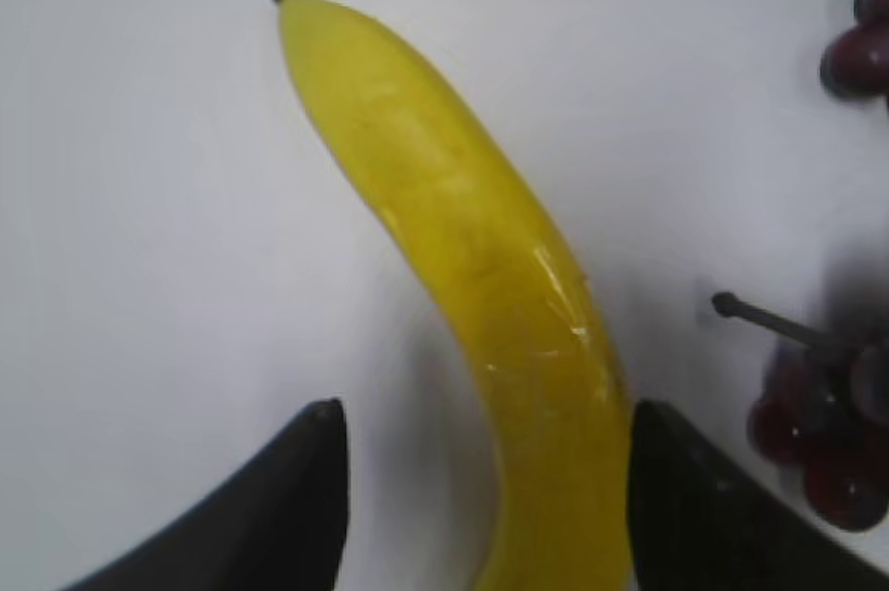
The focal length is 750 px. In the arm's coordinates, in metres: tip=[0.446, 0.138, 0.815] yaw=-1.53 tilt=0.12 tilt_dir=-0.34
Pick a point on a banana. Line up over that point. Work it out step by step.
Banana: pixel (472, 264)
Going straight down, the gripper lands at: (484, 414)
Offset right in the image ≈ -0.002 m
Offset up in the image ≈ 0.027 m
Image right, in the arm's axes = (cos(yaw), sin(yaw)) = (cos(-1.53), sin(-1.53)) = (0.041, -0.999)
Image up, in the arm's axes = (-sin(yaw), cos(yaw)) = (0.999, 0.041)
Move = offset right × image right + offset up × image up = -0.002 × (0.041, -0.999) + 0.027 × (0.999, 0.041) = (0.027, 0.003) m
Goal = tip + move = (0.446, 0.138) + (0.027, 0.003) = (0.473, 0.141) m
Distance to move = √(0.027² + 0.003²) = 0.027 m
Lined up to begin with (within 0.02 m)? 0.027 ≥ 0.02, so no
